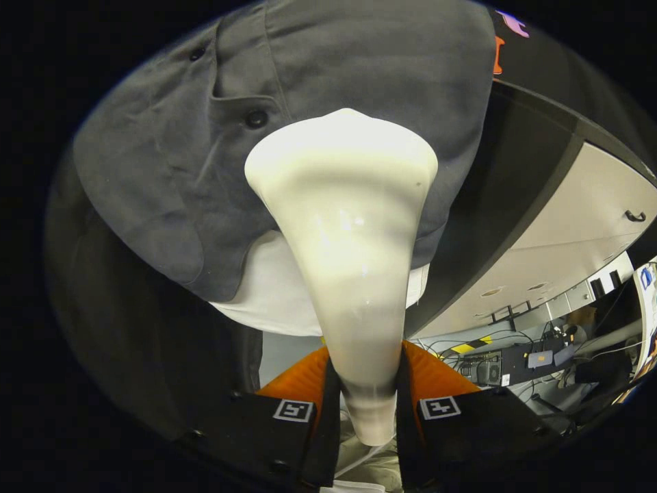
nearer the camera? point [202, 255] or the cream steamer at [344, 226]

The cream steamer at [344, 226] is the nearer one.

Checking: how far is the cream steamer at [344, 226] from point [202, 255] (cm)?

Around 17.7 centimetres.

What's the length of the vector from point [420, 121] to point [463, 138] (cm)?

Close to 4.1 centimetres.

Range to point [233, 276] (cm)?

Approximately 23.8 centimetres.

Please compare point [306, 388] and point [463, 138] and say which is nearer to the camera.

Point [306, 388] sits closer.

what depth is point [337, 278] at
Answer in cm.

It's roughly 10.7 centimetres from the lens.

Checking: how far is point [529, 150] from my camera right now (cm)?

9.9 centimetres.

